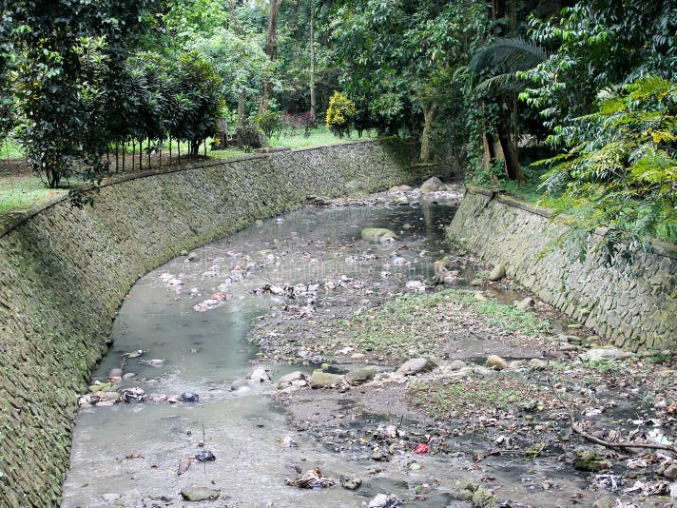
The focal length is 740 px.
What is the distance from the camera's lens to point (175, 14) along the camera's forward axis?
2150 cm

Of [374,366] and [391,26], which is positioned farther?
[391,26]

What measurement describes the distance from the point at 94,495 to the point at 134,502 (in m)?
0.43

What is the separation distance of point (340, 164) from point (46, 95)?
1944 centimetres

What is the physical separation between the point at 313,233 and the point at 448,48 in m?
5.95

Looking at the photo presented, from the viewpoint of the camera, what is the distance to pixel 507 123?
1812 centimetres

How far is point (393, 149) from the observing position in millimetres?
32326

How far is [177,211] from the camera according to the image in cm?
1775

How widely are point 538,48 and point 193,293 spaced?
27.3ft

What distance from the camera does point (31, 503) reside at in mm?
5463

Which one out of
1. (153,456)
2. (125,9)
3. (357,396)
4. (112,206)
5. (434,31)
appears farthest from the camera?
(434,31)

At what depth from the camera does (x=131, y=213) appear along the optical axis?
1537 cm

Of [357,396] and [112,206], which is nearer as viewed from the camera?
[357,396]

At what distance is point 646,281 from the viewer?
9.47 meters

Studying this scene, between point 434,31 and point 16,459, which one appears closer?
point 16,459

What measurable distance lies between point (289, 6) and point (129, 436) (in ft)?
116

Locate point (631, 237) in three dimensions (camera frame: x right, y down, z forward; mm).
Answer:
(3268, -185, 8298)

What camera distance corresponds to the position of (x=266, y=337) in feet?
35.4

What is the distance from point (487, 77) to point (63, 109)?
1033cm

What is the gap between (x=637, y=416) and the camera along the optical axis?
706cm

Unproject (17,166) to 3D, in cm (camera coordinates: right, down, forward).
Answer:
(-807, -221, 1848)

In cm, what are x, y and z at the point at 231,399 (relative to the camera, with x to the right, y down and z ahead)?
(-123, 166, 845)

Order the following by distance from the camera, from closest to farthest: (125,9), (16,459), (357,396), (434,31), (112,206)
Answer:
(16,459) → (357,396) → (125,9) → (112,206) → (434,31)
